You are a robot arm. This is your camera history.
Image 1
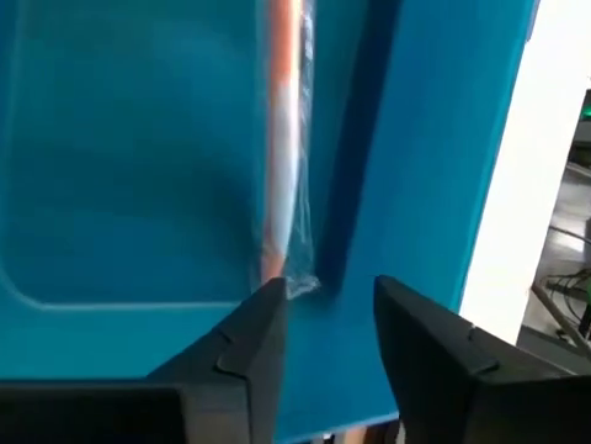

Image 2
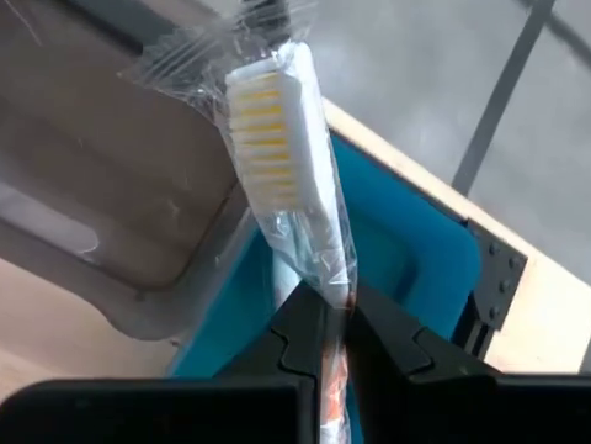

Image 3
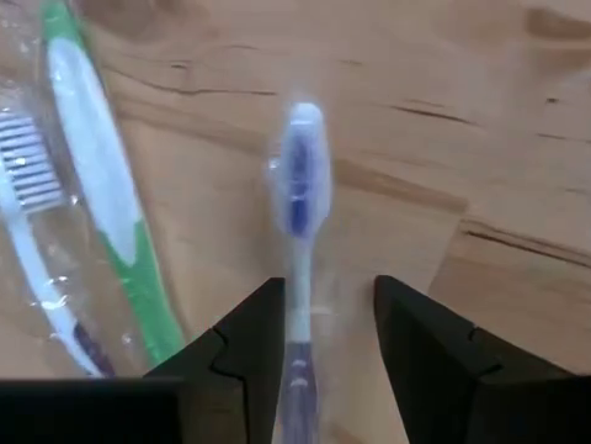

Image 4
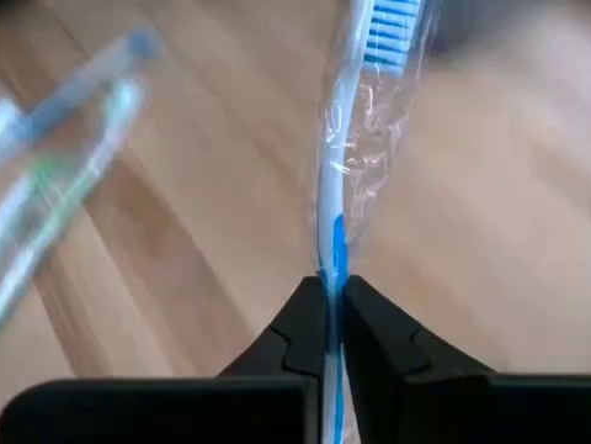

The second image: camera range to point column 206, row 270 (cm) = 24.3
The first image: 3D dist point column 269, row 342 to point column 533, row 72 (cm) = 23.0
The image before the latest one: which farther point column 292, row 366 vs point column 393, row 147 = point column 292, row 366
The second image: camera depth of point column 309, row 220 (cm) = 9.3
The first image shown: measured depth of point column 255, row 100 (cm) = 14.2
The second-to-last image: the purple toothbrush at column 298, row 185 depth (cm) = 10.2
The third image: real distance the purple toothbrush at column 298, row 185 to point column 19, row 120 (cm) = 8.0
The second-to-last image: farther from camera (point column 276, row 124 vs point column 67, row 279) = point column 67, row 279
